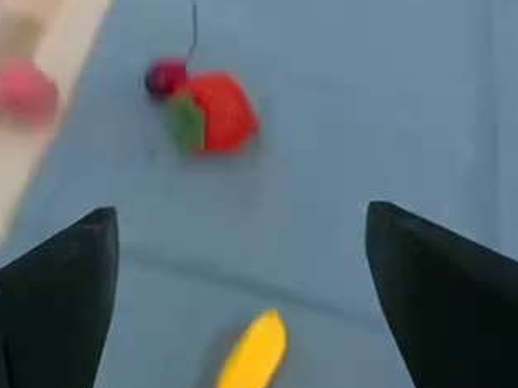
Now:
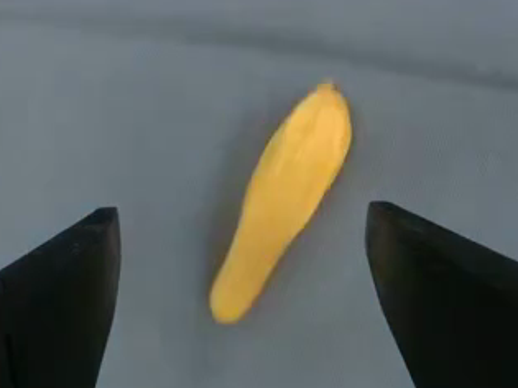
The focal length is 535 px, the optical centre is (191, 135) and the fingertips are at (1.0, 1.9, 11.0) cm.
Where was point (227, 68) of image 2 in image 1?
[212, 294]
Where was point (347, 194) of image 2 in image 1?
out of view
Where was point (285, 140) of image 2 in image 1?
[248, 338]
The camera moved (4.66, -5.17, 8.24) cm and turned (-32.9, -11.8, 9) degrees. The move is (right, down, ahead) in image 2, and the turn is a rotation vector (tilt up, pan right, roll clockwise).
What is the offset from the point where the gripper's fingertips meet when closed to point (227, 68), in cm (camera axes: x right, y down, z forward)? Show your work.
In image 1: (212, 294)
Lens distortion: small
Without the rotation = (212, 294) rotated by (32.9, 11.8, -9) degrees = (328, -37)
Shift in y = -37 − 68 = -105 px
Pixels from centre = -37 − 135 = -172 px
Depth = (focal length × move down − pixels from centre × move ahead) ÷ shift = (535 × (-5.17) − (-172) × 8.24) ÷ (-105) = (-2765.95 − (-1417.28)) ÷ (-105) = -1348.67 ÷ (-105) = 12.8 cm
Right of the camera = (x − centre x) × depth ÷ focal length = (227 − 191) × 12.8 ÷ 535 = 0.9 cm
Down from the camera = (y − centre y) × depth ÷ focal length = (68 − 135) × 12.8 ÷ 535 = -1.6 cm
From the fingertips = (right, down, depth) − fingertips = (0.9, -1.6, 12.8) − (1.0, 1.9, 11.0) = (-0.1, -3.5, 1.8) cm
Between the fingers? no
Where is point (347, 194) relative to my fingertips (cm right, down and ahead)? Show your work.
In image 1: out of view, so can't triangulate
Depth by eye ≈ 12.9 cm
Right of the camera = (x − centre x) × depth ÷ focal length = (347 − 191) × 12.9 ÷ 535 = 3.8 cm
Down from the camera = (y − centre y) × depth ÷ focal length = (194 − 135) × 12.9 ÷ 535 = 1.4 cm
From the fingertips = (right, down, depth) − fingertips = (3.8, 1.4, 12.9) − (1.0, 1.9, 11.0) = (2.8, -0.5, 1.9) cm
Between the fingers? no
